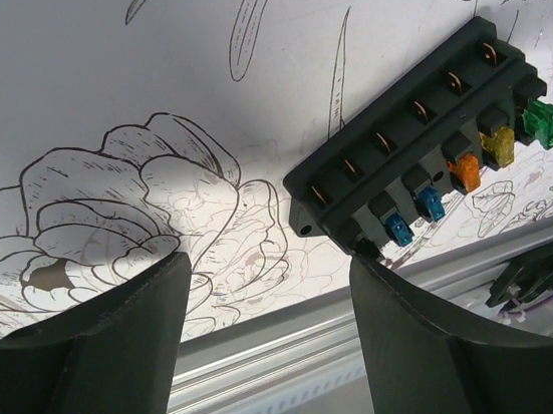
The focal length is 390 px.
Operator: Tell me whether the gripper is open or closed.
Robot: The gripper is open, with a clear gap between its two fingers.
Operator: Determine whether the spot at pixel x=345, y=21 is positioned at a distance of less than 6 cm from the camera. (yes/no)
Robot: no
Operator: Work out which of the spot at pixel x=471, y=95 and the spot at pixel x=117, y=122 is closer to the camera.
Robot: the spot at pixel x=117, y=122
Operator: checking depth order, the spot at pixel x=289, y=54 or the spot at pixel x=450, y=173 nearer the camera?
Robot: the spot at pixel x=289, y=54
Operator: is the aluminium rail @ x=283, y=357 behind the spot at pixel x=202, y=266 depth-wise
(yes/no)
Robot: yes
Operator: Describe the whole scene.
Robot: A black holder with a row of blue, orange, yellow and green blade fuses sits on a white surface decorated with black line drawings of flowers or leaves. Two dark gripper fingers reach in from the bottom of the view, and a silvery metal rail runs across the lower part. Another black part is partly visible at the right edge, beyond the rail.
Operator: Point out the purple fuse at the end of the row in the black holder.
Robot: There is no purple fuse in the holder; the one at the upper right end of the row is green.
